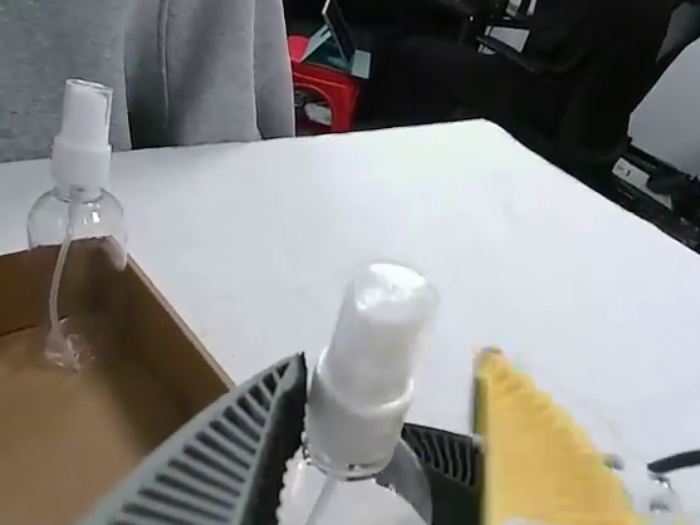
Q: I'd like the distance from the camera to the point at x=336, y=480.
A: approximately 13.0 centimetres
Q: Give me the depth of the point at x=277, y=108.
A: approximately 59.9 centimetres
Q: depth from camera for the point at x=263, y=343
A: approximately 34.8 centimetres
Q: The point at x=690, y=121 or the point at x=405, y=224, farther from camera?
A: the point at x=690, y=121
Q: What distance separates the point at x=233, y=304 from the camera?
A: approximately 37.2 centimetres
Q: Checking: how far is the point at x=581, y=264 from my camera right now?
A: approximately 46.5 centimetres
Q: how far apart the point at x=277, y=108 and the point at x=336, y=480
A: approximately 52.0 centimetres
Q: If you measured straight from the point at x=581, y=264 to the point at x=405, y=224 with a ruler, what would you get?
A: approximately 14.7 centimetres
